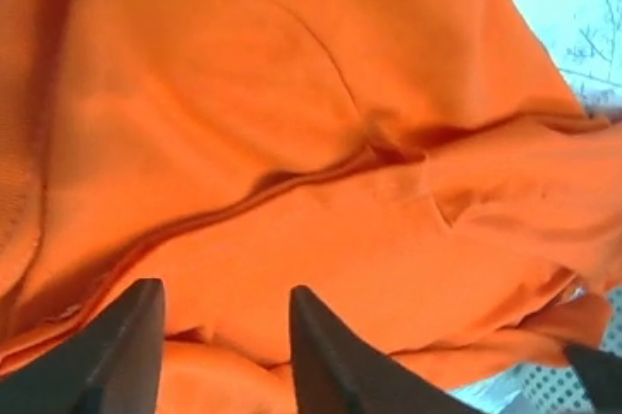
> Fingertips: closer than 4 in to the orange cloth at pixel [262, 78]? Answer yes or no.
Yes.
